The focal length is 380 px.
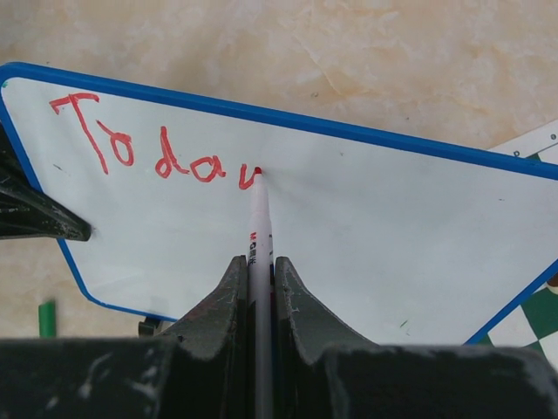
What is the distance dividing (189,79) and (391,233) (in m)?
0.244

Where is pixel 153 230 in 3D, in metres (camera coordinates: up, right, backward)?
(-0.013, -0.077, -0.231)

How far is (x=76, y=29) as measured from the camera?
1.155 ft

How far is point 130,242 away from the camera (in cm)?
24.3

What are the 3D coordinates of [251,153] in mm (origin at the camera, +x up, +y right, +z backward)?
(26, -13, -177)

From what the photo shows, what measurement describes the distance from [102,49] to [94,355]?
15.25 inches

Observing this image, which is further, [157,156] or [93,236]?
[93,236]

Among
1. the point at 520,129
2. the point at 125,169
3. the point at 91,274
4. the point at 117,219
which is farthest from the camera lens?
the point at 520,129

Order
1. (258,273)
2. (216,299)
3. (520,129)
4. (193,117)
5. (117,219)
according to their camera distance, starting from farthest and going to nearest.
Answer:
1. (520,129)
2. (117,219)
3. (193,117)
4. (258,273)
5. (216,299)

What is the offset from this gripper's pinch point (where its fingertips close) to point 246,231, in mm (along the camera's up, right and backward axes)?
(9, -14, -69)

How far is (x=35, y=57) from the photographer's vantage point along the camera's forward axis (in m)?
0.350

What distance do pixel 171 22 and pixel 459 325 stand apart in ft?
1.152

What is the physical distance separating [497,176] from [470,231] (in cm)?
3.6

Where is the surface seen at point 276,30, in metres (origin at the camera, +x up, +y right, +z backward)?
(0.165, -0.002, -0.349)

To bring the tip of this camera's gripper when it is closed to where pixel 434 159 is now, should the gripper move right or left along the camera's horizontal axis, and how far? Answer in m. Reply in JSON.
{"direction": "right", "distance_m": 0.072}

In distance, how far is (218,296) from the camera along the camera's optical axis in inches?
3.84

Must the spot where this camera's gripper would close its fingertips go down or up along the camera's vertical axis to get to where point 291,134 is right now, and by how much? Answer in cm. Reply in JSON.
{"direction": "up", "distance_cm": 5.4}

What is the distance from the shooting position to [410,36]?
1.139 feet

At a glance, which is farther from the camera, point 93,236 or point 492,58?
point 492,58

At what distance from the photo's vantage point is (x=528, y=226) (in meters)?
0.181

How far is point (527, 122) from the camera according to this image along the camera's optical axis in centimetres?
34.0

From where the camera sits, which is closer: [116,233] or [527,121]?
[116,233]

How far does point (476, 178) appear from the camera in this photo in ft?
0.545

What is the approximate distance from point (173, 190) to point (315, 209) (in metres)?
0.077

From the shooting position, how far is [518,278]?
209 millimetres

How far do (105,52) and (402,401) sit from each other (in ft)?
1.305

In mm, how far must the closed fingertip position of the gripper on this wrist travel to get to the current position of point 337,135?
63
